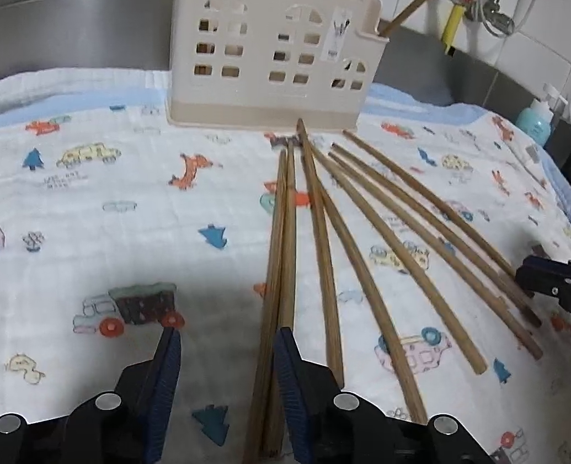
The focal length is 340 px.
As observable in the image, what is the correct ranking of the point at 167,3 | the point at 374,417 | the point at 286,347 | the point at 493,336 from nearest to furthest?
the point at 374,417
the point at 286,347
the point at 493,336
the point at 167,3

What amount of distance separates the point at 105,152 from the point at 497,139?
23.18 inches

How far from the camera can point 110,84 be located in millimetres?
288

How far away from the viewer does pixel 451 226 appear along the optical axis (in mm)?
273

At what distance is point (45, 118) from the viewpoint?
245mm

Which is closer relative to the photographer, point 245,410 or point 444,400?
point 245,410

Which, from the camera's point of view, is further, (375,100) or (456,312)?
(375,100)

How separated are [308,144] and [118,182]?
0.160 m

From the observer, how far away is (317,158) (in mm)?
284

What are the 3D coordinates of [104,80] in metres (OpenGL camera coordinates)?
(-0.176, 0.158, -0.284)

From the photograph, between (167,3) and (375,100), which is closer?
(167,3)

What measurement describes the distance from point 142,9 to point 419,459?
38.5 centimetres

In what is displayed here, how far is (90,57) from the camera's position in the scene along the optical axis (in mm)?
277

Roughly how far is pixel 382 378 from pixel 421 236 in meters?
0.123

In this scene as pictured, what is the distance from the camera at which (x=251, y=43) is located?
0.238m

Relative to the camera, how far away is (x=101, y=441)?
0.054m

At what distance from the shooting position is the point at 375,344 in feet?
0.566

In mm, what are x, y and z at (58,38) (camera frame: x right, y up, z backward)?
(-216, 203, -244)

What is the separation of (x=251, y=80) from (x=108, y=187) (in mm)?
145

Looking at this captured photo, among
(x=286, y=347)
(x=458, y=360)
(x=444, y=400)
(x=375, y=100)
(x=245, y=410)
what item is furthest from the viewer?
(x=375, y=100)

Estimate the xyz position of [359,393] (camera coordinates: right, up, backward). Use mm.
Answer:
(39, -78, -151)

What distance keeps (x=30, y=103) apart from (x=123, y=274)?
241 millimetres

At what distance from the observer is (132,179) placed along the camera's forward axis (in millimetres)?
213
